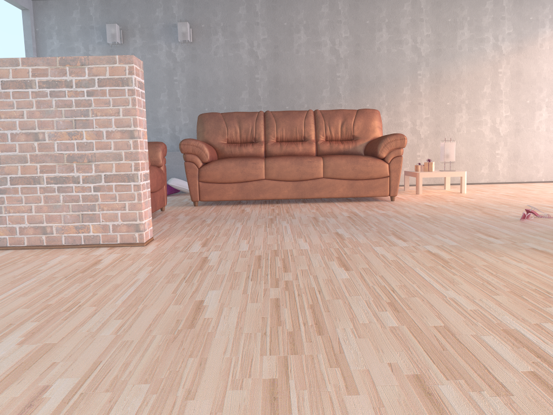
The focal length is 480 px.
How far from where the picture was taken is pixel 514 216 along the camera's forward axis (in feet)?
11.4

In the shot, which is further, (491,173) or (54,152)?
(491,173)

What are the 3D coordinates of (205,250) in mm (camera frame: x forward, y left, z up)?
(2556, 379, -232)

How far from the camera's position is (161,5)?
607 centimetres

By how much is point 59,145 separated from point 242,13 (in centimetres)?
411

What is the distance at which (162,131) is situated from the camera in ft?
20.5

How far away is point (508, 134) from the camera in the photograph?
632 cm

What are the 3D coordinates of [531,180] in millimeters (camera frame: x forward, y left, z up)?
(6394, -3407, 357)

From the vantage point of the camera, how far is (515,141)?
6327 mm

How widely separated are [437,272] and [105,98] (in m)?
1.93

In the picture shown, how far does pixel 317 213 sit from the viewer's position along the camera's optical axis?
3.94 metres

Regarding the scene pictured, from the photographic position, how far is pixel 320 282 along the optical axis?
6.23ft

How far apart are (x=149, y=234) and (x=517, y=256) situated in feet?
6.48

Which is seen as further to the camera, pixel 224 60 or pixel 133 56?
pixel 224 60

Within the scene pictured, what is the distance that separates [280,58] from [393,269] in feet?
15.3

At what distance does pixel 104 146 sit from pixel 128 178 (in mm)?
216

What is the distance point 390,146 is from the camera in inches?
180

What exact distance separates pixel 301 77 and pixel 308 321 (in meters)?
5.15

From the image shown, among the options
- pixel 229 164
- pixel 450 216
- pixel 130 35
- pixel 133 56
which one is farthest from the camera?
pixel 130 35

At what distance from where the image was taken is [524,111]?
6.28 meters

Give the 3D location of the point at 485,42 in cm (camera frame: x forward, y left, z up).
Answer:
(617, -269, 213)

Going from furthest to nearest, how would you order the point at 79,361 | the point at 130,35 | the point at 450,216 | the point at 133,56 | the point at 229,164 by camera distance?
the point at 130,35
the point at 229,164
the point at 450,216
the point at 133,56
the point at 79,361
